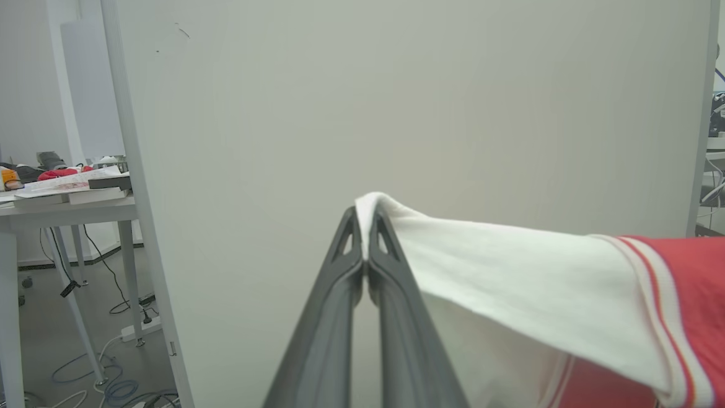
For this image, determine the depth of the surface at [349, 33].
approximately 52.2cm
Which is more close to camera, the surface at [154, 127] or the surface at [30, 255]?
the surface at [154, 127]
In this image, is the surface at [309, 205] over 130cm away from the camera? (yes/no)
no
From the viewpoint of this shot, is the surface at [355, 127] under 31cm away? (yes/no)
no
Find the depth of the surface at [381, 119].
approximately 55.7cm
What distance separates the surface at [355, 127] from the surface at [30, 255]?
approximately 329.3cm
